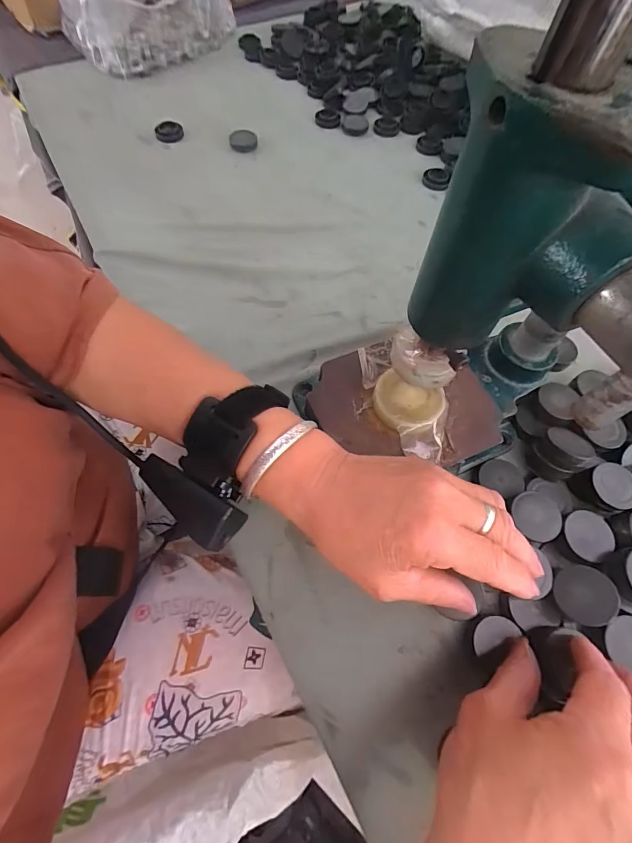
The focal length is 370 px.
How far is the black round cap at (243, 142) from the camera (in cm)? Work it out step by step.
Edge pixels: (228, 141), (258, 141)
True size ≈ 3.5 cm
Size in the image = 258 − 228 = 30 px
Distance from the camera = focal length × true size / size in the image = 370 × 3.5 / 30 = 43.2 cm
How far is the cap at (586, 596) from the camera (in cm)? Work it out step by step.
Edge pixels: (553, 596), (619, 596)
True size ≈ 4.1 cm
Size in the image = 619 − 553 = 66 px
Distance from the camera = focal length × true size / size in the image = 370 × 4.1 / 66 = 23.0 cm
